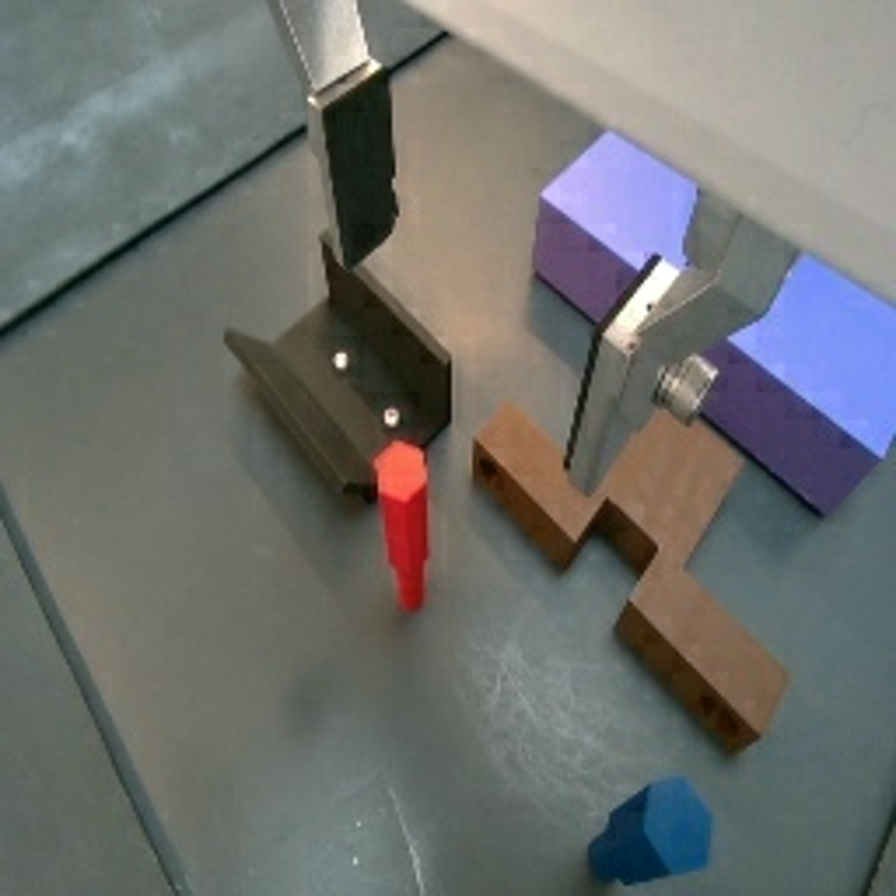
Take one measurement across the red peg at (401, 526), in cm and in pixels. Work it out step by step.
Actual span ~ 1.8 cm
Edges: (385, 528), (427, 524)
Span in pixels = sqrt((427 - 385)**2 + (528 - 524)**2) = 42 px
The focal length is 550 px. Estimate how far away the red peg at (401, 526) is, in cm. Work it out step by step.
Depth = focal length * actual span / span in pixels = 550 * 1.8 / 42 = 23.6 cm
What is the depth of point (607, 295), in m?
0.369
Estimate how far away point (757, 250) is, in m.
0.086
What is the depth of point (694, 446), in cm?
31.5
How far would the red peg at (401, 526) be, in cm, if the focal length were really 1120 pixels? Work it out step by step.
Depth = focal length * actual span / span in pixels = 1120 * 1.8 / 42 = 48.0 cm
